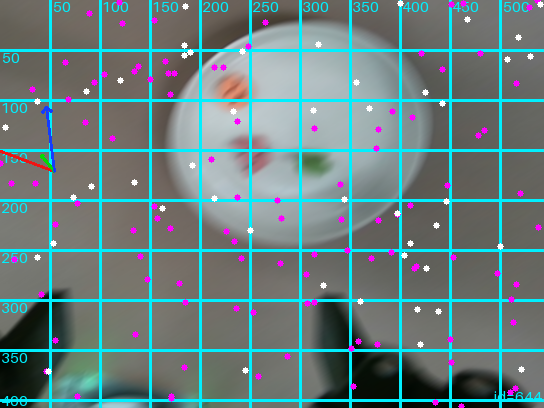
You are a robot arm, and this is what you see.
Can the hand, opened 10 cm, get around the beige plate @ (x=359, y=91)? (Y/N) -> N.
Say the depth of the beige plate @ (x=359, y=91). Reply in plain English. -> The depth is 32.7 cm.
